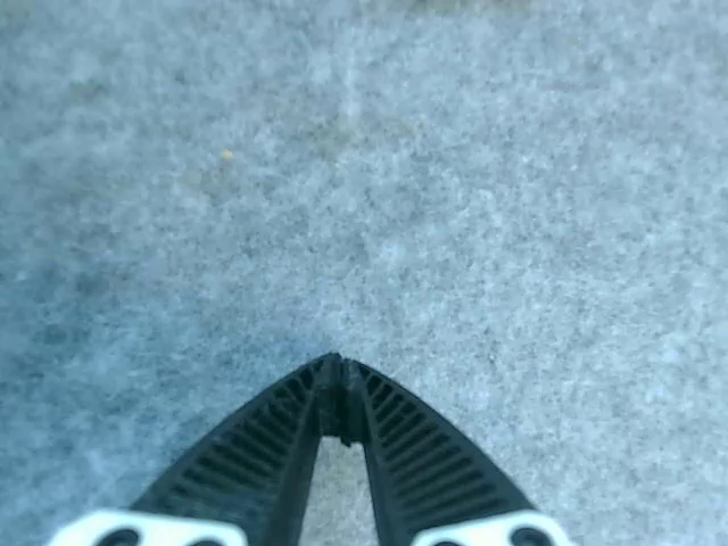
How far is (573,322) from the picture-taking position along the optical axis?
0.444 feet

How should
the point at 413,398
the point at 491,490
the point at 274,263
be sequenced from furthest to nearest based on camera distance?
the point at 274,263
the point at 413,398
the point at 491,490

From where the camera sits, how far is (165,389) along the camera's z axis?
12.2 cm

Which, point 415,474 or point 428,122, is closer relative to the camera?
point 415,474

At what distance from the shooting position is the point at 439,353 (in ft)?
0.430

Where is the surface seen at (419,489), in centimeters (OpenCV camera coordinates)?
(0.7, 3.5, 8.4)

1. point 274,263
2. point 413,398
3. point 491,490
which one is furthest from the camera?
point 274,263

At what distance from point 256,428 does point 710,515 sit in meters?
0.123

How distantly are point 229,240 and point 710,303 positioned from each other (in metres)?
0.129

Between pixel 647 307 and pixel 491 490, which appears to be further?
pixel 647 307

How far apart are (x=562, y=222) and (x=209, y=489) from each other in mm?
105

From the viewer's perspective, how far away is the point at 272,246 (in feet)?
0.418

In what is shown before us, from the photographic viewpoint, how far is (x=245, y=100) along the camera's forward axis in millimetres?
127

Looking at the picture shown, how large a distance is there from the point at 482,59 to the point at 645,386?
0.096m

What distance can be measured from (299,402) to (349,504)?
1.36 inches

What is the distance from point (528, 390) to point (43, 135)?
0.438 feet

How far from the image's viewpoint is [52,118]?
0.121 metres

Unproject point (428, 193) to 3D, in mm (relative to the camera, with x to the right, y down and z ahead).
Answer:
(13, -21, 133)

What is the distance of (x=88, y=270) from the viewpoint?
121 mm

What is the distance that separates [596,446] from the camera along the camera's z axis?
13.4 centimetres

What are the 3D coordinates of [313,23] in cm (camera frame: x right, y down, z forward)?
(-1.6, -6.3, 13.0)

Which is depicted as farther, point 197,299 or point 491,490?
point 197,299

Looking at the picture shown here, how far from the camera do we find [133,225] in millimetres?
123
